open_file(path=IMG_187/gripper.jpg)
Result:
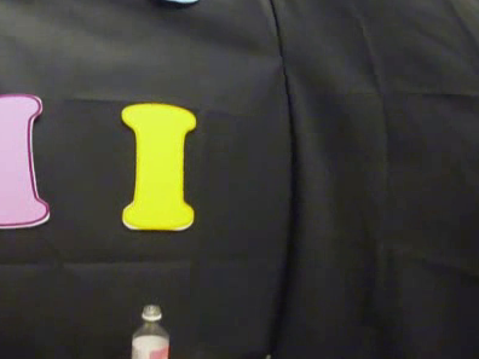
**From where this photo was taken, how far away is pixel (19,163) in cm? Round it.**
67 cm

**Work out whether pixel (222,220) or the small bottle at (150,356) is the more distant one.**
pixel (222,220)

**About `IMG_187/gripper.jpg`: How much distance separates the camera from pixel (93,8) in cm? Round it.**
80 cm

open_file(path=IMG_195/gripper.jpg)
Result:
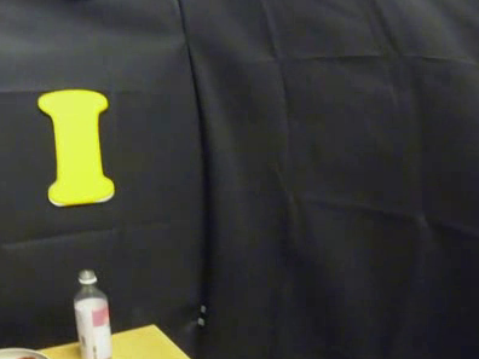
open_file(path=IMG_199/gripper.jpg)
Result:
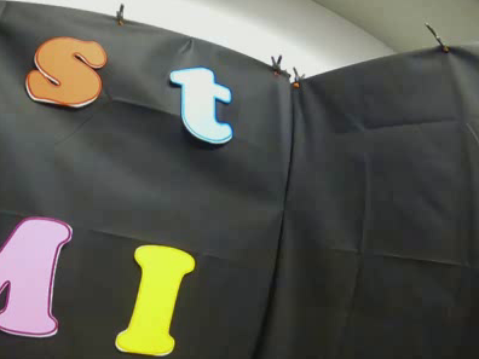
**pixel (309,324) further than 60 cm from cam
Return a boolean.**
true

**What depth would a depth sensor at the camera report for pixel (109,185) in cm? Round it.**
91 cm

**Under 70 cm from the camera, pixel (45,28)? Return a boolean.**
false

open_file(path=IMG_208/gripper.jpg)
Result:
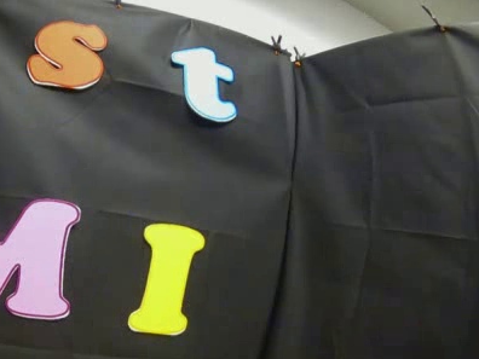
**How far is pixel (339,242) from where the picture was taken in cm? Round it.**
103 cm

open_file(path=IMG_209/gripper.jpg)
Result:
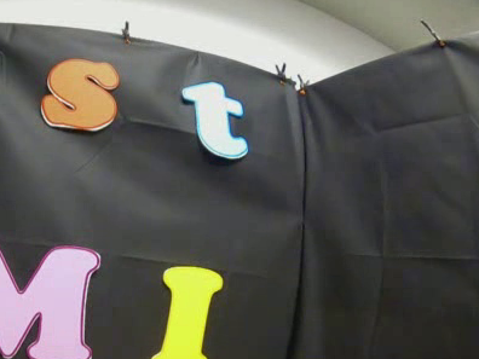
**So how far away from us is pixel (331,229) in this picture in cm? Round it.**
113 cm

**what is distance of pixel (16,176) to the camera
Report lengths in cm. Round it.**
80 cm

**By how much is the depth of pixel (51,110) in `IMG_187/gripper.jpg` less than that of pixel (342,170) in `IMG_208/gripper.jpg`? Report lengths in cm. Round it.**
39 cm

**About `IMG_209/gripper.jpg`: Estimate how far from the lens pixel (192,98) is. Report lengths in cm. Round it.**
115 cm

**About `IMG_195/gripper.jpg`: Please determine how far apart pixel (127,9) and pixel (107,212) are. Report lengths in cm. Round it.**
62 cm

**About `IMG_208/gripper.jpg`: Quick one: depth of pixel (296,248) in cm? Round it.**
111 cm

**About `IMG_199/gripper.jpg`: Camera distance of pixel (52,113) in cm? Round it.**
89 cm

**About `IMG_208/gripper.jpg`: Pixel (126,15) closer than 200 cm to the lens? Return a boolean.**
true

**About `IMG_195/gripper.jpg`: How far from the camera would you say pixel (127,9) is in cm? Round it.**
94 cm

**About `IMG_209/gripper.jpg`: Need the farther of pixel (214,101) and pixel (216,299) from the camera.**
pixel (214,101)

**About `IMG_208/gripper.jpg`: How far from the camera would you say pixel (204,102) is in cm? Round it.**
111 cm

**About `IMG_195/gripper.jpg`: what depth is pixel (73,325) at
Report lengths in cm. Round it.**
78 cm

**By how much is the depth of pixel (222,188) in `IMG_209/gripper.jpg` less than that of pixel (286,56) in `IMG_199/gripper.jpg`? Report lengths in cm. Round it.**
43 cm

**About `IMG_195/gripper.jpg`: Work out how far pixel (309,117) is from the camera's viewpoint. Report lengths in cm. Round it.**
88 cm

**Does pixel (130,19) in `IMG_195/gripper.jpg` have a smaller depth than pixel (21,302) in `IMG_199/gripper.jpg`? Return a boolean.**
false

